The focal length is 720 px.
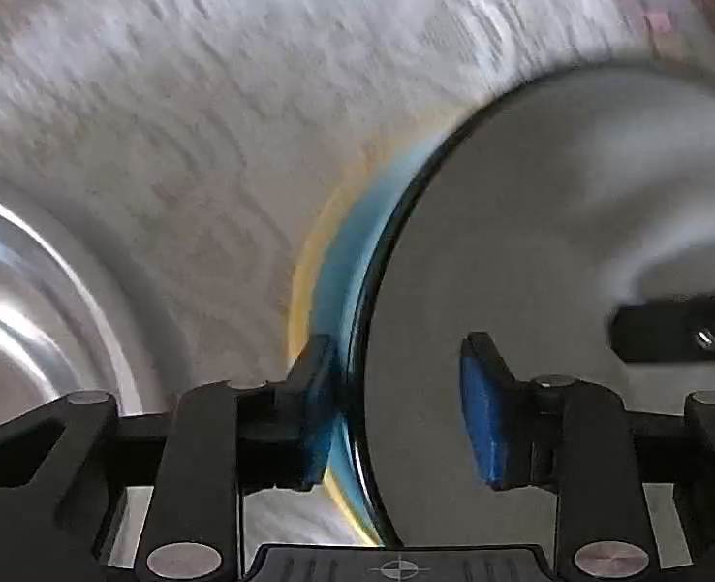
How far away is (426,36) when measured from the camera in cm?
30.0

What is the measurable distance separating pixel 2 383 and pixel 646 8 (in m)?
0.342

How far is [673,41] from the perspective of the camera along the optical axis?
329 millimetres

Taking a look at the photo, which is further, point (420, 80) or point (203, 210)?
point (420, 80)

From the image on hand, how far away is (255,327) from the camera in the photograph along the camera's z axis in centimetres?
24.2

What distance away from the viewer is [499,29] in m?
0.307

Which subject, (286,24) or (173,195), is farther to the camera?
(286,24)

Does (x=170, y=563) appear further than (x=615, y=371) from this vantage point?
No

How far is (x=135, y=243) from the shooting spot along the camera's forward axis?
0.803 ft

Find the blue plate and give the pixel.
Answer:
(342, 214)

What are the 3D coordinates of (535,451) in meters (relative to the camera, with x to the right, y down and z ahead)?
(0.026, 0.025, 0.105)

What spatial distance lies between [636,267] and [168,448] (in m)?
0.147

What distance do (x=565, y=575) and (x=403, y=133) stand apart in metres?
0.233

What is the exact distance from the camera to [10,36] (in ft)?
0.868

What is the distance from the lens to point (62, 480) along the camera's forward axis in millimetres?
76

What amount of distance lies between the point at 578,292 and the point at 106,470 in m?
0.138

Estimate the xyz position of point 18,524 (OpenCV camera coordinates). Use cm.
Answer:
(-3.5, 2.5, 6.7)

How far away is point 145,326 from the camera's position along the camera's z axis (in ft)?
0.593
